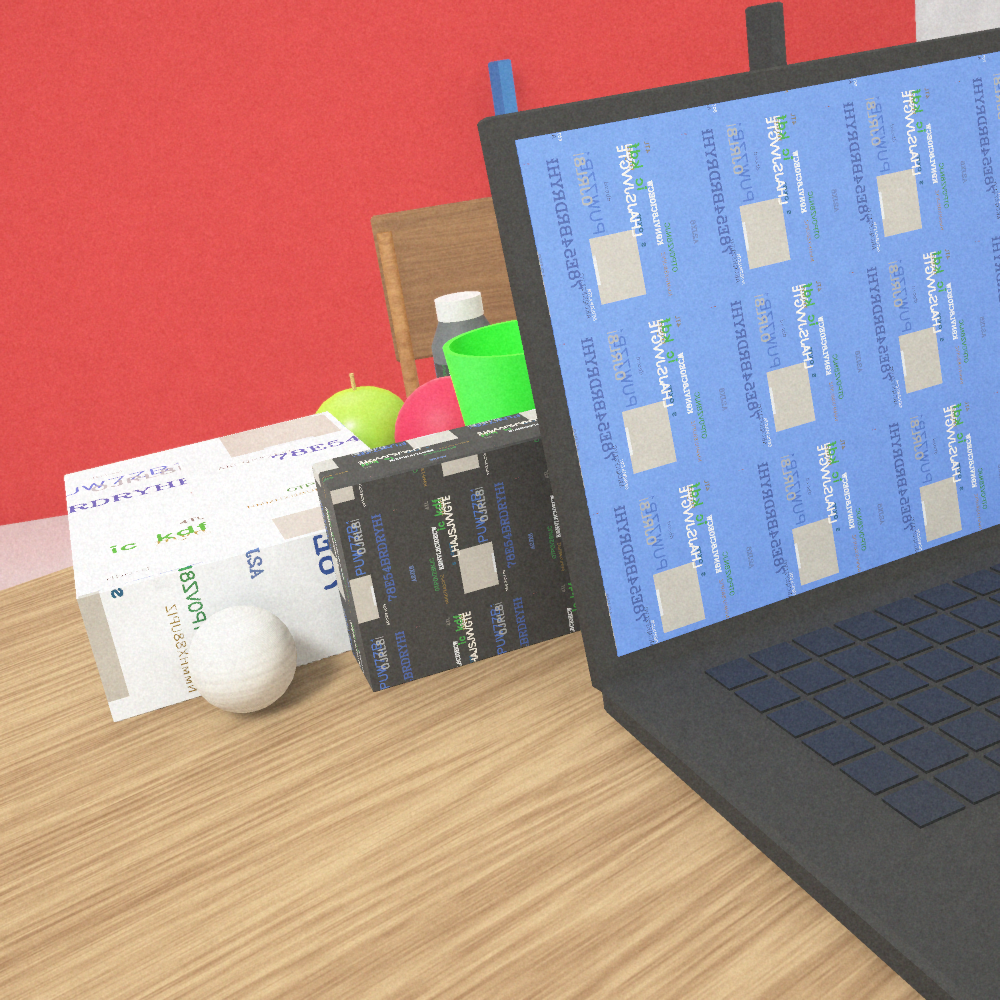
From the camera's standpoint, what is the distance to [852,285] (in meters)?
0.445

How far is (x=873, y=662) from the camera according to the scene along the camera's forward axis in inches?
16.20

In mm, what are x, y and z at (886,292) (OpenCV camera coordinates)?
(149, -80, 451)

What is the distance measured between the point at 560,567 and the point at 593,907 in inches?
6.88

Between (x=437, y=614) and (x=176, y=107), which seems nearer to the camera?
(x=437, y=614)

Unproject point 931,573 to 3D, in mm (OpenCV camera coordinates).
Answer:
(173, 30, 471)

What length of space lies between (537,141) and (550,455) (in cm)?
10.6

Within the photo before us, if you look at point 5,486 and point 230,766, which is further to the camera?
point 5,486

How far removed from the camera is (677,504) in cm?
42.9

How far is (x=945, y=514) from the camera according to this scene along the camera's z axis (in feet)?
1.557

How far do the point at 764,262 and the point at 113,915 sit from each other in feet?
1.028

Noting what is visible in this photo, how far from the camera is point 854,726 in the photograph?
37.8 cm

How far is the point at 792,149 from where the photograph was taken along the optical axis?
42.9cm

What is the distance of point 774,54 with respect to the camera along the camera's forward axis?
2089 mm

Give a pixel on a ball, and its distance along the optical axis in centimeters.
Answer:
(242,659), 45.1 centimeters

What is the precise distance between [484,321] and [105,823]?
427 mm

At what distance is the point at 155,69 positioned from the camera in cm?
317.6

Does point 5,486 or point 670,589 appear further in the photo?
point 5,486
